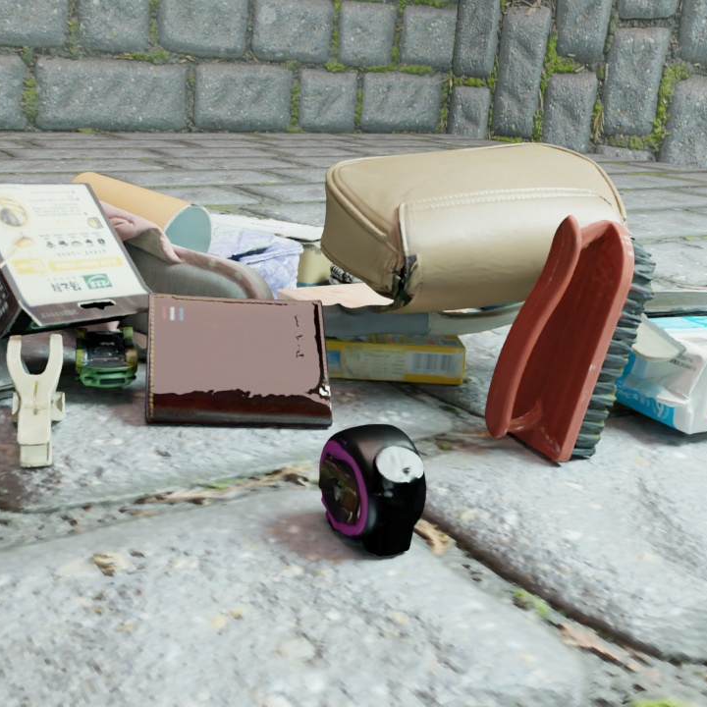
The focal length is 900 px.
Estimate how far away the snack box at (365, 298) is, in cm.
82.8
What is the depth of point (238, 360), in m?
0.590
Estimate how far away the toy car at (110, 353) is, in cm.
63.6
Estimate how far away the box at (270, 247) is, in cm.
98.5
